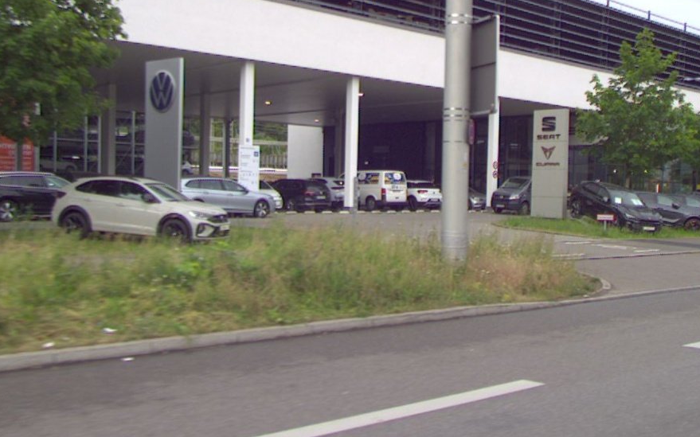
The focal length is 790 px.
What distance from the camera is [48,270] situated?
958 centimetres

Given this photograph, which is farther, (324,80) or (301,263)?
(324,80)

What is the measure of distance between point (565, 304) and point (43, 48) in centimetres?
1246

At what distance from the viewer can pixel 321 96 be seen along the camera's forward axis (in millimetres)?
46417

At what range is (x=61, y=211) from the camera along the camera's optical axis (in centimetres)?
1842

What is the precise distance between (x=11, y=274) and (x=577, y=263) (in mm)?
12713

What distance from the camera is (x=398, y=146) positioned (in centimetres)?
6264

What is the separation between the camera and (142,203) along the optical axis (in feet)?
58.6

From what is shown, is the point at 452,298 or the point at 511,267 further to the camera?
the point at 511,267

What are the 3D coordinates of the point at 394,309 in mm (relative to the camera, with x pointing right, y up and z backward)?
(607, -1181, -10713)

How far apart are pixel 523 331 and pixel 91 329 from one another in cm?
513

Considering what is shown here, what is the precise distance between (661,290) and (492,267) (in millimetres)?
3881

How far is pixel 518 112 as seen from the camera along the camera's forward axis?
5394 centimetres

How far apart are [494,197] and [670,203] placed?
992 centimetres

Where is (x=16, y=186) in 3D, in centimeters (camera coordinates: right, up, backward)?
(-1007, 92, -2374)

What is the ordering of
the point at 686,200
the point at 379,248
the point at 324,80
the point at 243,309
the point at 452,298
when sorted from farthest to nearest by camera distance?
1. the point at 324,80
2. the point at 686,200
3. the point at 379,248
4. the point at 452,298
5. the point at 243,309

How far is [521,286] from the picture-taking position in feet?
43.8

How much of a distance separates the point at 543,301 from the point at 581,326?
2.21 meters

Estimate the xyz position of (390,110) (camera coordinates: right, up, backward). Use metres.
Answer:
(2.82, 7.21, -54.53)

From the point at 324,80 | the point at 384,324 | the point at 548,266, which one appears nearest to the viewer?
the point at 384,324

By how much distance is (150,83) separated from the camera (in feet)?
72.7

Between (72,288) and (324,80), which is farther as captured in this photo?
(324,80)

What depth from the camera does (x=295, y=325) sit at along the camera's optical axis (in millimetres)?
9411
